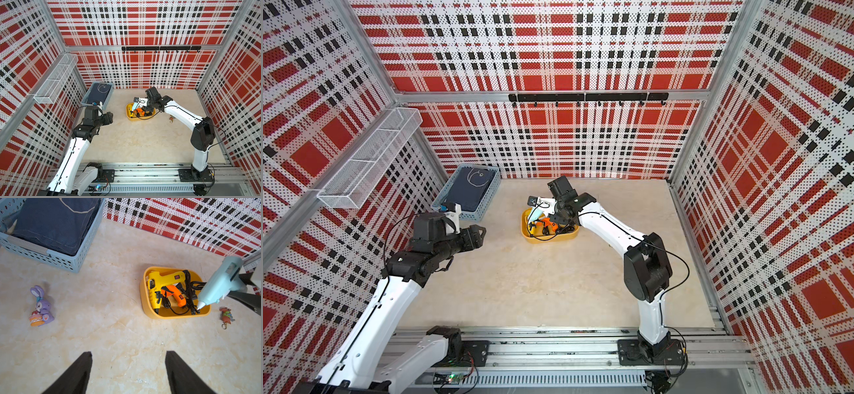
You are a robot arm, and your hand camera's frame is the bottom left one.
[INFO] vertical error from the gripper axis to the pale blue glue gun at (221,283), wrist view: 1.7 cm up
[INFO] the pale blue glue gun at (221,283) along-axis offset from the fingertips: 12.0 cm
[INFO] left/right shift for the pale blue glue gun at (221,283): 16.5 cm right
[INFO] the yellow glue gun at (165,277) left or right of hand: right
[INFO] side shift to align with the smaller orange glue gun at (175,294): 16.0 cm right
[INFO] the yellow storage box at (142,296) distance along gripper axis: 25.2 cm
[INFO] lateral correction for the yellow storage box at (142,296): 4.7 cm right
